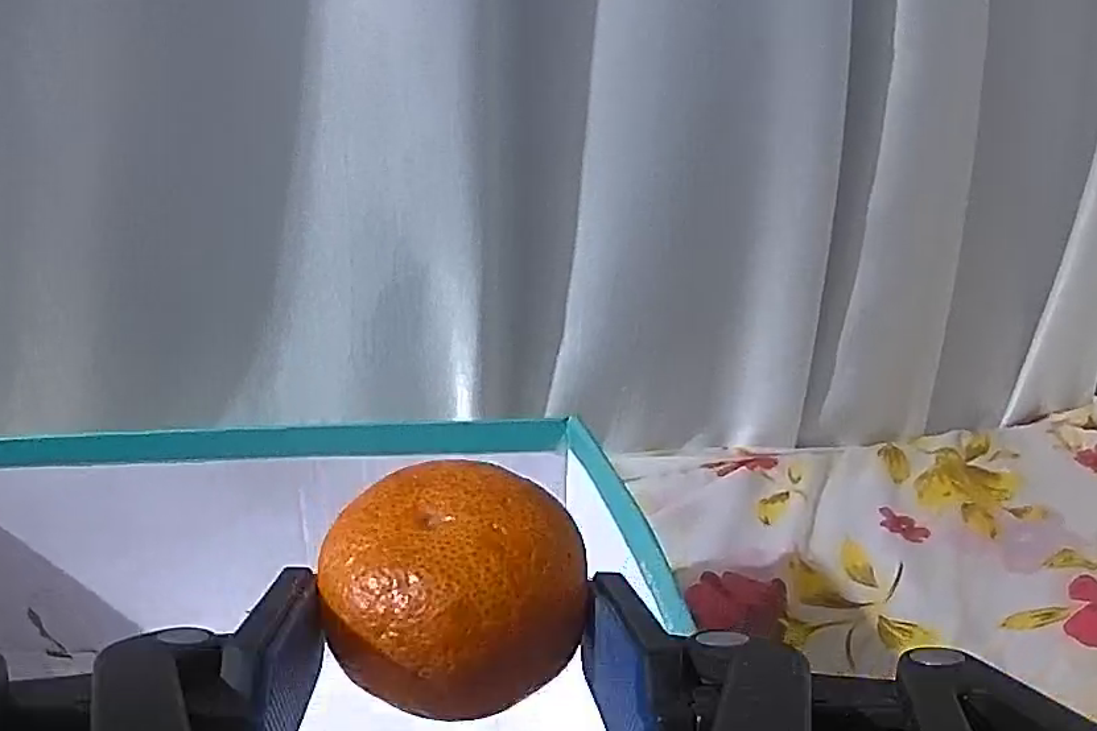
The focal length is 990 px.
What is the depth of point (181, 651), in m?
0.10
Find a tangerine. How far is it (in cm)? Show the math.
Location: (454, 586)
Edges: (318, 590), (588, 590)
Apparent size = 588 - 318 = 270 px
True size ≈ 3.5 cm
Depth = focal length · true size / apparent size = 990 · 3.5 / 270 = 12.8 cm
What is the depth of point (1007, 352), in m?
0.56
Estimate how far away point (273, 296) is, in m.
0.49
